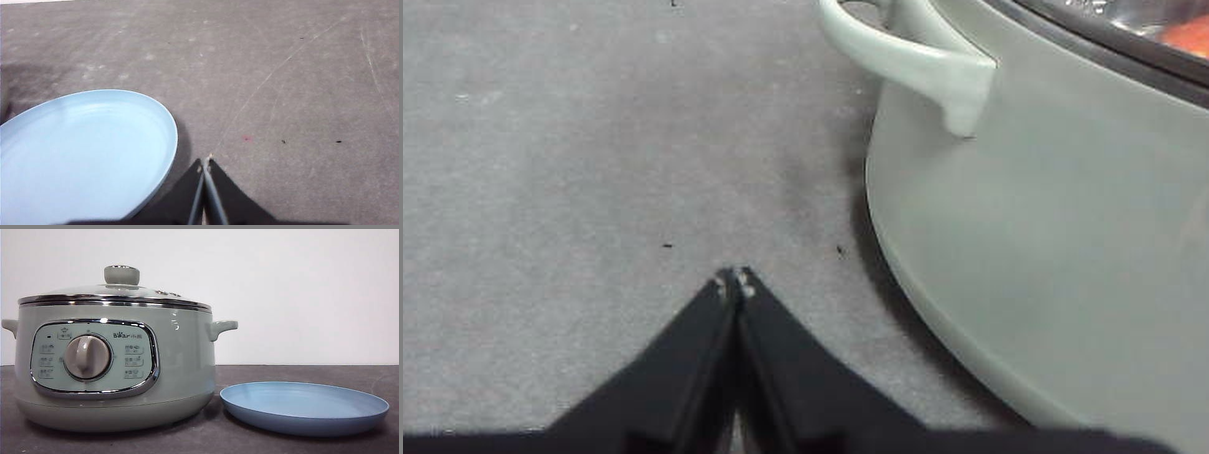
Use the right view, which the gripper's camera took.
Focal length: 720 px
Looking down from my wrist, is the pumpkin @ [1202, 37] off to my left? nope
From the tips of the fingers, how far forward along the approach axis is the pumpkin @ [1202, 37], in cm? 14.7 centimeters ahead.
